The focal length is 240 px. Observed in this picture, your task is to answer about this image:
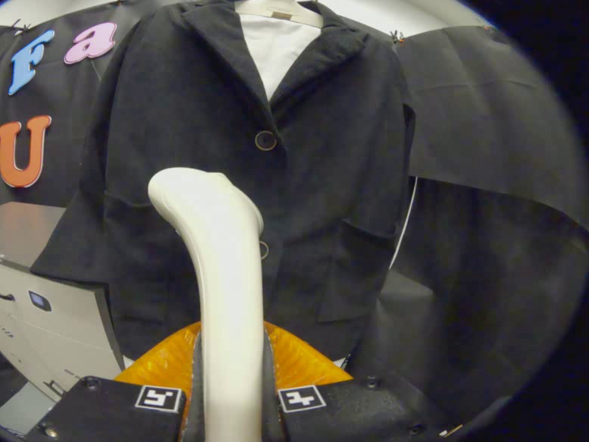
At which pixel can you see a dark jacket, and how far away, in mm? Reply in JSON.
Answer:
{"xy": [199, 125], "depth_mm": 201}

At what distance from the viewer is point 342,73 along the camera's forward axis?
0.241 m

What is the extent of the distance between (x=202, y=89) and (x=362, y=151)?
0.184m

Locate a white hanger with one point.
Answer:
(281,3)

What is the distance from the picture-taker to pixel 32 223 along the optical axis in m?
0.282

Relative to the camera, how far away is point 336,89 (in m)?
0.242

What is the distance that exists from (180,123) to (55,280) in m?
0.247

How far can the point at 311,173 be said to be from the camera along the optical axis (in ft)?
0.784

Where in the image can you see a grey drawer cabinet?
(25, 285)

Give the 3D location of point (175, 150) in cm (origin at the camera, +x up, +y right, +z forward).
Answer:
(7.6, -10.6, 19.6)

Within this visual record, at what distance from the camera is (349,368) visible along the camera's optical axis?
0.863 meters

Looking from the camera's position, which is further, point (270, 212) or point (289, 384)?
point (270, 212)

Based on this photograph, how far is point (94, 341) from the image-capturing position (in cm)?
20.7

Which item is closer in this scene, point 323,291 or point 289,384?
point 289,384

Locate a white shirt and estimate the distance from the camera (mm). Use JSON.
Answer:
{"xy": [275, 49], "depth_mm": 223}

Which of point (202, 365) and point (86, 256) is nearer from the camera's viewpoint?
point (202, 365)

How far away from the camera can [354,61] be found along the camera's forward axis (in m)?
0.246

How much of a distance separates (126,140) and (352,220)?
244 millimetres

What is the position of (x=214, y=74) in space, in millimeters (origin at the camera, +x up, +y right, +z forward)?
(173, -70, 197)

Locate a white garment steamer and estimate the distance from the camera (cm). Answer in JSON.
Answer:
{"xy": [222, 269], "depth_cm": 11.1}

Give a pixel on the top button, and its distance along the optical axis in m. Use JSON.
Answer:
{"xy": [265, 140], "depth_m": 0.219}

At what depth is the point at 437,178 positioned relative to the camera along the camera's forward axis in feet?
2.144

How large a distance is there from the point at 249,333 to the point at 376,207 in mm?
209
